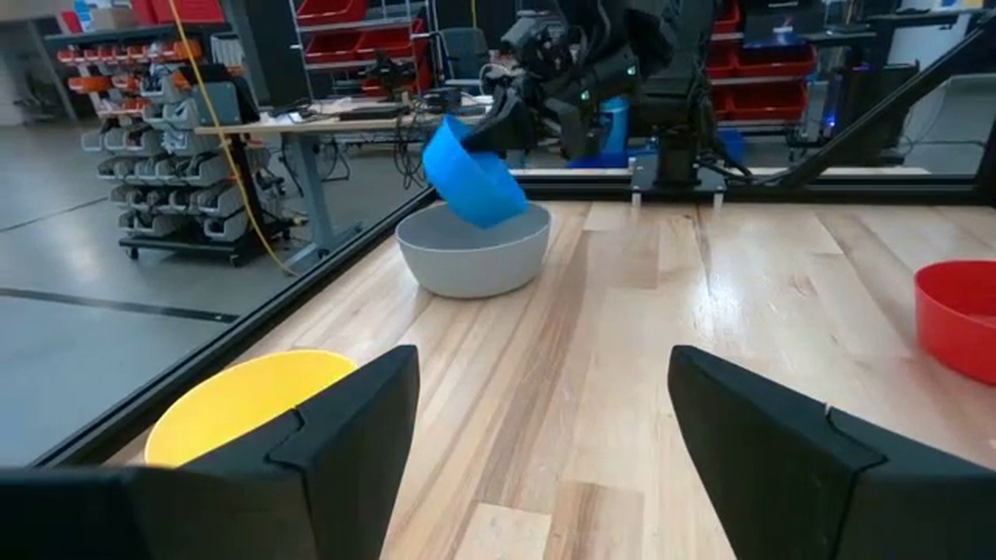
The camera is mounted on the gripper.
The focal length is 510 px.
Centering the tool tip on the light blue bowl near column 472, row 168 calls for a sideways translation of 3.8 cm left.
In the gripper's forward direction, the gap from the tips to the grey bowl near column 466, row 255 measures 34.1 cm.
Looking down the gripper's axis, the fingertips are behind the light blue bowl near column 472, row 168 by 36.3 cm.
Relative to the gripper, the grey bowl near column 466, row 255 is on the left.
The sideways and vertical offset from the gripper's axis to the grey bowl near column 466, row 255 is 4.4 cm left and 7.6 cm down.
